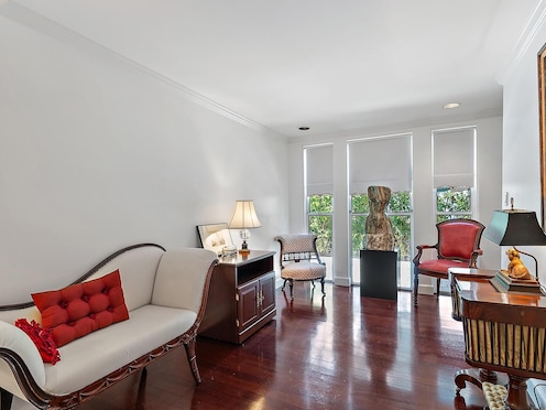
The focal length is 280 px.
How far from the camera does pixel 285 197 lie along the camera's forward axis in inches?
201

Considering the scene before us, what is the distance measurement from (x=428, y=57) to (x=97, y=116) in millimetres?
2802

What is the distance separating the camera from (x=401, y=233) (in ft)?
14.4

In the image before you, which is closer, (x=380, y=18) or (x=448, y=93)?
(x=380, y=18)

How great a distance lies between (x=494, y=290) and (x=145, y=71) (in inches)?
124

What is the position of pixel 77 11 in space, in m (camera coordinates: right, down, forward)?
(-1.25, -1.25, 1.92)

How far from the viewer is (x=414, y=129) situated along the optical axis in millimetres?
4209

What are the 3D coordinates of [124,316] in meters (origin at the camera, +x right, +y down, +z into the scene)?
(-1.04, 0.80, 2.09)

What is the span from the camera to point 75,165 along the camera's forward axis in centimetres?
219

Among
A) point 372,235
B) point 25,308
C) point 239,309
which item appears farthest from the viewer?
point 372,235

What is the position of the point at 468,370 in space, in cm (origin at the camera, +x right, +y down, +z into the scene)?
(153, 129, 213)

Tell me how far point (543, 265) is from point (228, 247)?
2.81 meters

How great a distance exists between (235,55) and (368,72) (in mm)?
1261

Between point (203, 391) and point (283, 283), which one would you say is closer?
point (203, 391)

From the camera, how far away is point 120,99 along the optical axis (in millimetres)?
2515

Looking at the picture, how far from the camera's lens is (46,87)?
206 centimetres

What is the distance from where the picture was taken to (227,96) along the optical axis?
329cm

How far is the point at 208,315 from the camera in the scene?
2.94 meters

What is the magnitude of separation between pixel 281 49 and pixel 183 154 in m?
1.50

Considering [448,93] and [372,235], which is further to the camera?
[372,235]

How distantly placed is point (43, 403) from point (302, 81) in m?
2.99

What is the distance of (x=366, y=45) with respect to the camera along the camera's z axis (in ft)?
7.27

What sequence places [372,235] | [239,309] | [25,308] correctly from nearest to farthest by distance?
1. [25,308]
2. [239,309]
3. [372,235]
